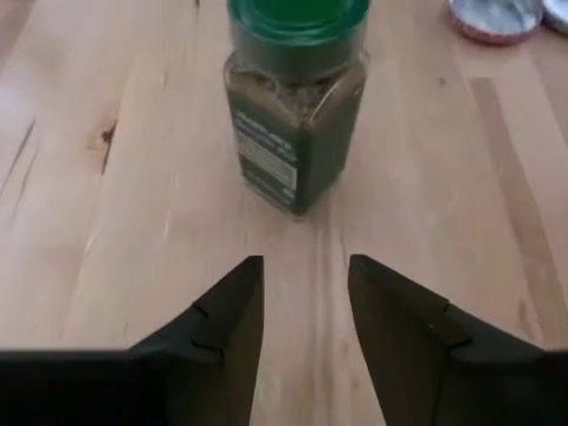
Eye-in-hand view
[request] Between the green-capped jar near (297, 99) and the spot at pixel (4, 333), how far is it?
[reply] 0.170 meters
[request] Which of the spot at pixel (419, 343) or the spot at pixel (238, 115) is the shorter distance from the camera?
[reply] The spot at pixel (419, 343)
[request] Please tell me the depth of the green-capped jar near (297, 99) as seen from the camera.
[reply] 0.128 meters
